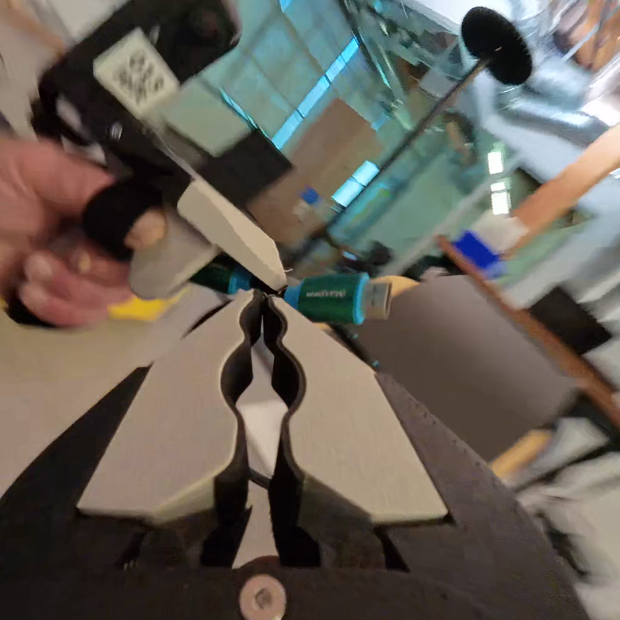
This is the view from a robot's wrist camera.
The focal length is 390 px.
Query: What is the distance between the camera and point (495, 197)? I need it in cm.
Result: roughly 445.9cm
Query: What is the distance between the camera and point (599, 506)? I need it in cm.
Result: roughly 393.7cm
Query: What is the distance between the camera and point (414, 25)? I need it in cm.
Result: roughly 448.3cm
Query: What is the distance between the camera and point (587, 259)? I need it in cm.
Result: roughly 382.1cm
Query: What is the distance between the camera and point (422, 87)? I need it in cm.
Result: roughly 381.4cm
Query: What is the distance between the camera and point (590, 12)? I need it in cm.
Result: roughly 353.2cm
